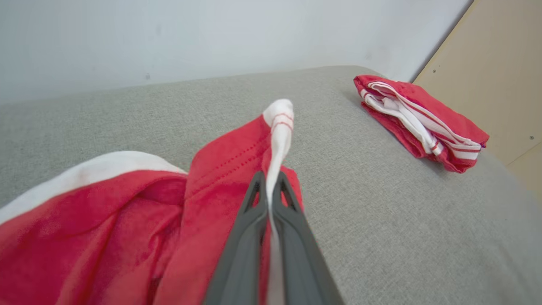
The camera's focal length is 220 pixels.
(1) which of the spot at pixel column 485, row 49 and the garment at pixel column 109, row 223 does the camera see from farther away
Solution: spot at pixel column 485, row 49
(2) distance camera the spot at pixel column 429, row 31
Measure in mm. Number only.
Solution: 955
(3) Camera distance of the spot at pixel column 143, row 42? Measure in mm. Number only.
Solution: 386
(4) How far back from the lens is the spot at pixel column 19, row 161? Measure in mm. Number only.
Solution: 160
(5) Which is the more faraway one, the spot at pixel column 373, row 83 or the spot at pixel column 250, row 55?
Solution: spot at pixel column 250, row 55
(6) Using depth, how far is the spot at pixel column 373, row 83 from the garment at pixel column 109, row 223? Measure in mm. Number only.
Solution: 339
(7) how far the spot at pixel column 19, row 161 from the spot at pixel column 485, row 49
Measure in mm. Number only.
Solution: 1482
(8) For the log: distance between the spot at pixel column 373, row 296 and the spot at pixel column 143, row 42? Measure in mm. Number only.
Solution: 486
